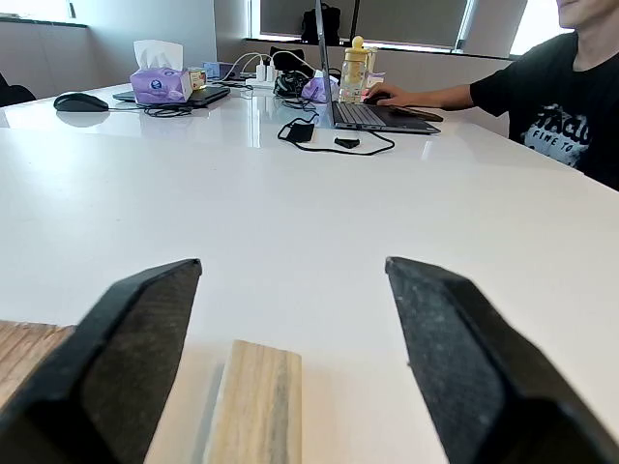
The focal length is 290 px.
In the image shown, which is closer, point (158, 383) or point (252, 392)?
point (158, 383)

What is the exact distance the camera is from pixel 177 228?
0.259 meters

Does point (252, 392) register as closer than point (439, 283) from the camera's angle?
No

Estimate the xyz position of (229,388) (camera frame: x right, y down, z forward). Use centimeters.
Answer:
(-3.0, 5.6, 11.9)

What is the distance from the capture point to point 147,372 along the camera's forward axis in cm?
6.8

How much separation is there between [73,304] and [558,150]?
37.38 inches

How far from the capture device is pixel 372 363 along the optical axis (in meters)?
0.161

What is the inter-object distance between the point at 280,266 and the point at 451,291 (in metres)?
0.168

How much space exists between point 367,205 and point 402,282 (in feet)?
0.809

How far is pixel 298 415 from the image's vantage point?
0.113 m

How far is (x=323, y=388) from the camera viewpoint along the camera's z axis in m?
0.147

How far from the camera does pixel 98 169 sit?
0.357 m

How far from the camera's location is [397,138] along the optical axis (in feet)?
1.985

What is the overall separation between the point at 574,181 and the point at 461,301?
584mm

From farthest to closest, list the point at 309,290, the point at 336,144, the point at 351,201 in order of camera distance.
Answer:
the point at 336,144, the point at 351,201, the point at 309,290

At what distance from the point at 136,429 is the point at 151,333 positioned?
0.066 ft

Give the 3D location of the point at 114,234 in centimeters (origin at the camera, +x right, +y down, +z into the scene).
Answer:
(-15.9, -1.2, 24.6)

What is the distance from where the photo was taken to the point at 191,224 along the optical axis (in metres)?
0.267

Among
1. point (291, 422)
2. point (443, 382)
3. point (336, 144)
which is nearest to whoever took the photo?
point (443, 382)

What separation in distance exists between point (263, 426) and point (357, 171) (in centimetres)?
36.0

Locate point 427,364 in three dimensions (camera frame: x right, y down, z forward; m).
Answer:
(0.031, 0.029, 0.073)

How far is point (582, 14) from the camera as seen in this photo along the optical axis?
0.594m

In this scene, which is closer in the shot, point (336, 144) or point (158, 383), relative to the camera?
point (158, 383)
